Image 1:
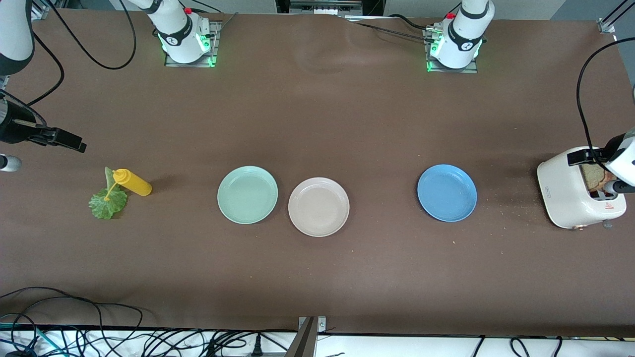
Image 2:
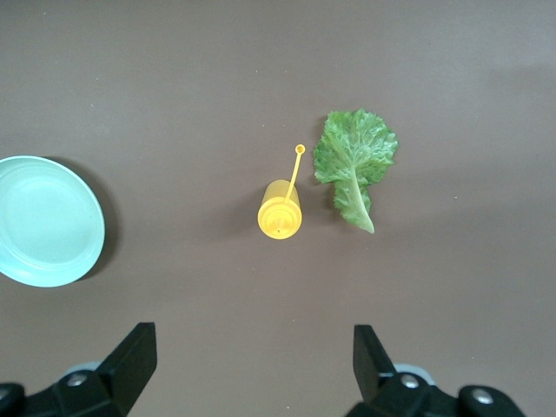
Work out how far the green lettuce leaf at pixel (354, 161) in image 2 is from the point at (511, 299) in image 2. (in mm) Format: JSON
{"estimate_mm": 345}
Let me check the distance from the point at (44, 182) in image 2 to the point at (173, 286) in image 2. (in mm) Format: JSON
{"estimate_mm": 243}
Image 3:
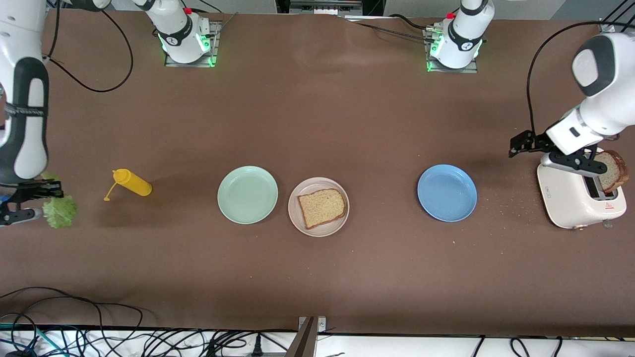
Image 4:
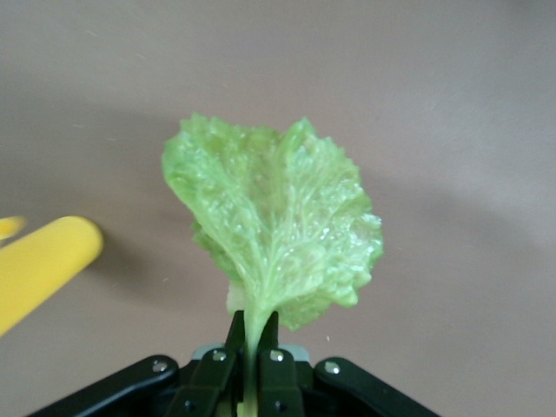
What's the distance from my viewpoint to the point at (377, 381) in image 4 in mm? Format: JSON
{"estimate_mm": 103}
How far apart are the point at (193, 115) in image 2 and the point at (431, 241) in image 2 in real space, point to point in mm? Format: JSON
{"estimate_mm": 398}
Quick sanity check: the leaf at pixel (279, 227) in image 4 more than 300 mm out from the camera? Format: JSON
{"estimate": false}
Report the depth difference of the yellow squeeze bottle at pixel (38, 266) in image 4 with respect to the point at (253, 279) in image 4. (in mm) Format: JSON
{"estimate_mm": 94}
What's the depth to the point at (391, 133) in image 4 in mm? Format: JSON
{"estimate_mm": 283}
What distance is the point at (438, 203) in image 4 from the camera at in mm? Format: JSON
{"estimate_mm": 301}
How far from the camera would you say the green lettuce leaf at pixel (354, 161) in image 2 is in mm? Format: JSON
{"estimate_mm": 465}
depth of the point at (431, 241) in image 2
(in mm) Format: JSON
{"estimate_mm": 511}
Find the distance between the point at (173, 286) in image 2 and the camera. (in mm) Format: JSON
{"estimate_mm": 532}
